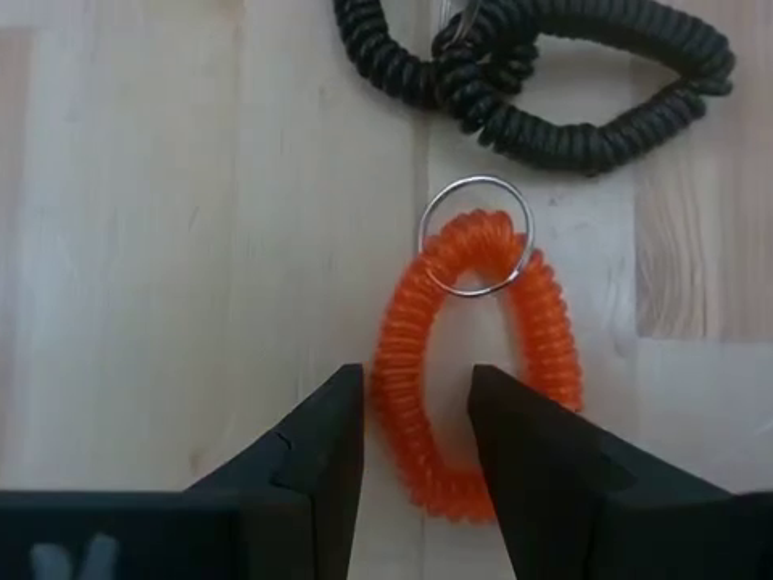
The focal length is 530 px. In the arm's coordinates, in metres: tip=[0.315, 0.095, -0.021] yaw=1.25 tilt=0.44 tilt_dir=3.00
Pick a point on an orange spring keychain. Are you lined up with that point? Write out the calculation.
Orange spring keychain: pixel (405, 355)
Spot straight below the gripper: (420, 382)
Error right in the image ≈ -0.003 m
Error up in the image ≈ 0.006 m
Image right, in the arm's axes = (cos(yaw), sin(yaw)) = (cos(1.25), sin(1.25)) = (0.315, 0.949)
Image up, in the arm's axes = (-sin(yaw), cos(yaw)) = (-0.949, 0.315)
Move = error right × image right + error up × image up = -0.003 × (0.315, 0.949) + 0.006 × (-0.949, 0.315) = (-0.007, -0.001) m
New position = tip + move = (0.315, 0.095) + (-0.007, -0.001) = (0.308, 0.094) m
Distance to move = √((-0.007)² + (-0.001)²) = 0.007 m
Lined up (within 0.02 m)? 0.007 < 0.02, so yes
